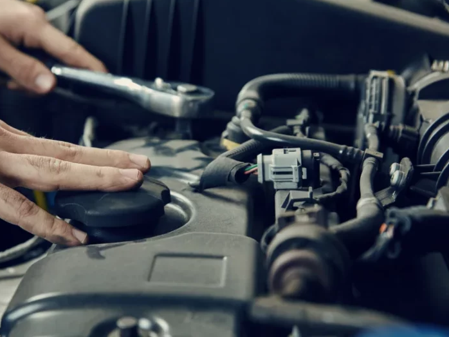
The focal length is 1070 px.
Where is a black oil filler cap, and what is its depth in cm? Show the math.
Position in the image: (114, 205)
Edges: (55, 210), (170, 201)
Apparent size = √((170 − 55)² + (210 − 201)²) = 115 px
Actual size ≈ 7.3 cm
Distance from the camera = focal length × actual size ÷ apparent size = 1070 × 7.3 ÷ 115 = 67.9 cm
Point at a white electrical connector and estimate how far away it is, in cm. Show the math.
Position in the image: (282, 169)
Edges: (258, 165), (306, 172)
Apparent size = √((306 − 258)² + (172 − 165)²) = 49 px
Actual size ≈ 3.1 cm
Distance from the camera = focal length × actual size ÷ apparent size = 1070 × 3.1 ÷ 49 = 67.7 cm
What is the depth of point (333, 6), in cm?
85.9
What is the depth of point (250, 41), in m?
0.882
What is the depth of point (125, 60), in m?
0.925
